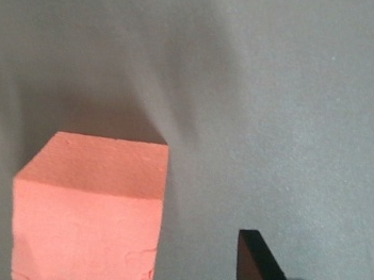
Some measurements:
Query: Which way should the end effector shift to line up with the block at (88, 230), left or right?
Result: left
